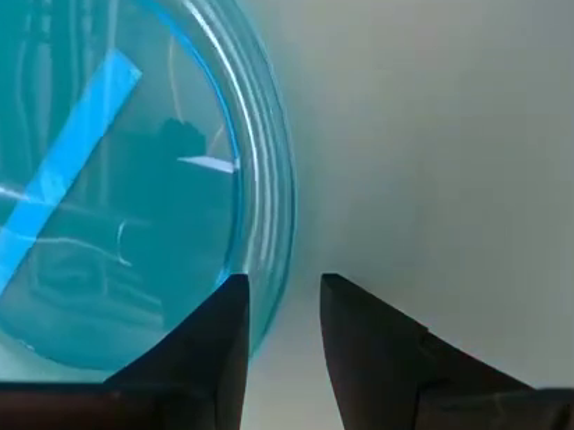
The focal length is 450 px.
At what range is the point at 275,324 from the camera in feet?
0.399

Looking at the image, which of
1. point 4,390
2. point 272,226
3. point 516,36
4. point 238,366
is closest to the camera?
point 4,390

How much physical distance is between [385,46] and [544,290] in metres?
0.064

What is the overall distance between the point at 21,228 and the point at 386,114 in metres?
0.113

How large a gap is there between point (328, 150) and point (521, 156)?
0.041 metres

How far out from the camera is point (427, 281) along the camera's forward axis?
11.0cm

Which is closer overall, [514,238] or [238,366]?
[238,366]

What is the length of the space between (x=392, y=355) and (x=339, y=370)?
0.026 meters

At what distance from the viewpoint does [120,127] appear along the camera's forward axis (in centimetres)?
12.1

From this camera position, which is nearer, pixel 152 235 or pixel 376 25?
pixel 376 25

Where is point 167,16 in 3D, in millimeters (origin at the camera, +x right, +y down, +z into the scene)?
(-31, -51, 113)

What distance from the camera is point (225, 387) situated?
0.062 meters

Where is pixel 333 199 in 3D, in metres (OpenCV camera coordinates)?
(0.011, -0.004, 0.112)

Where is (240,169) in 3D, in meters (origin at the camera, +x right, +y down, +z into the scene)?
(-0.012, -0.012, 0.117)

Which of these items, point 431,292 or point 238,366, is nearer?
point 238,366

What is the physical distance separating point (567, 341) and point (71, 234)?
130mm

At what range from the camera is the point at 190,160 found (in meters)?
0.119

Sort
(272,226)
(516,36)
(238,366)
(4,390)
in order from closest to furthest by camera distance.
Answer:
(4,390)
(238,366)
(516,36)
(272,226)

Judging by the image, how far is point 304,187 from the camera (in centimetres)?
11.3

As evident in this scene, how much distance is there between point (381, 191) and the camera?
0.356 ft

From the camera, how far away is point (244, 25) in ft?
0.358

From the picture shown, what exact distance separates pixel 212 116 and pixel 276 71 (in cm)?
2.0

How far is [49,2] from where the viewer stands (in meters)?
0.119
